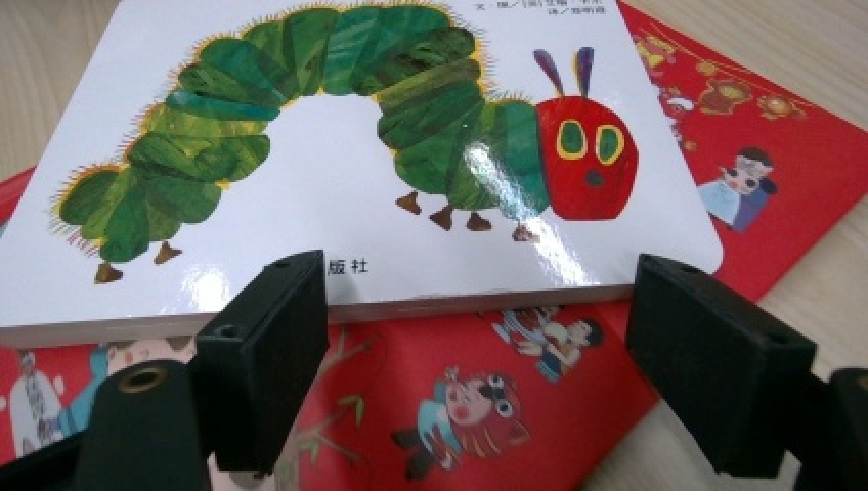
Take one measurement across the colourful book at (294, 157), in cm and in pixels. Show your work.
Actual span ≈ 18.8 cm
Edges: (34, 176), (666, 130)
Span in the image = √((666 − 34)² + (176 − 130)²) = 634 px
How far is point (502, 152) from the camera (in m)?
0.124
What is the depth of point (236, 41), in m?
0.170
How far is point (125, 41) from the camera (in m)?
0.173
